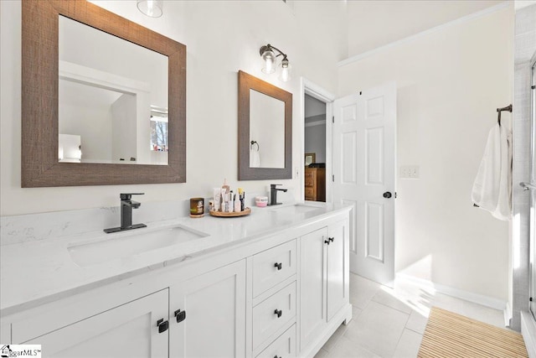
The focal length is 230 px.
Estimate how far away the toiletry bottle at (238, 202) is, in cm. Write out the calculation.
Opposite edges: (237, 192), (237, 212)
Physical size ~ 11.8 cm
Size in pixels = 212 - 192 = 20 px
Depth = focal length * physical size / size in pixels = 230 * 11.8 / 20 = 135.7 cm
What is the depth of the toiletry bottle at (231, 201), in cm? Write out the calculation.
Opposite edges: (231, 190), (230, 212)
Physical size ~ 13.3 cm
Size in pixels = sqrt((231 - 230)**2 + (212 - 190)**2) = 22 px
Depth = focal length * physical size / size in pixels = 230 * 13.3 / 22 = 139.0 cm
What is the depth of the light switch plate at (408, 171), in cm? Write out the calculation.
Opposite edges: (399, 172), (419, 172)
Physical size ~ 21.2 cm
Size in pixels = 419 - 399 = 20 px
Depth = focal length * physical size / size in pixels = 230 * 21.2 / 20 = 243.8 cm
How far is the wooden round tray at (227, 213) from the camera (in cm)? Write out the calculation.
Opposite edges: (209, 215), (251, 211)
Physical size ~ 24.4 cm
Size in pixels = sqrt((251 - 209)**2 + (215 - 211)**2) = 42 px
Depth = focal length * physical size / size in pixels = 230 * 24.4 / 42 = 133.6 cm
